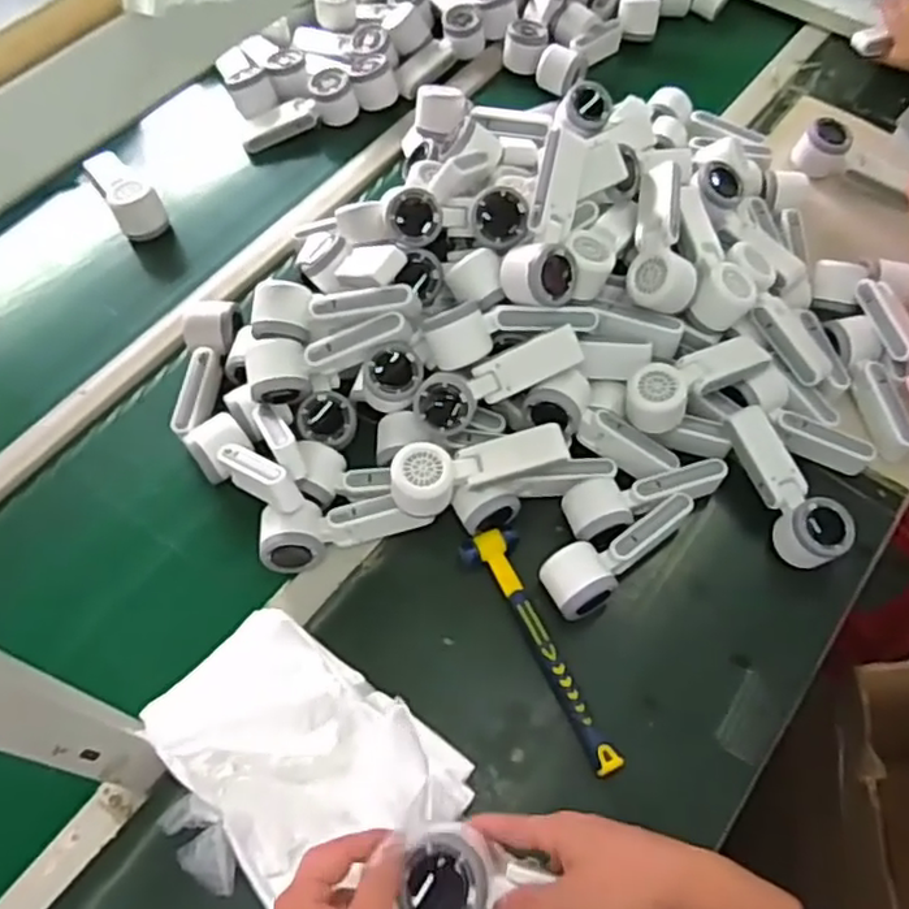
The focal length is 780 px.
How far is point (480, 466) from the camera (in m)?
0.72
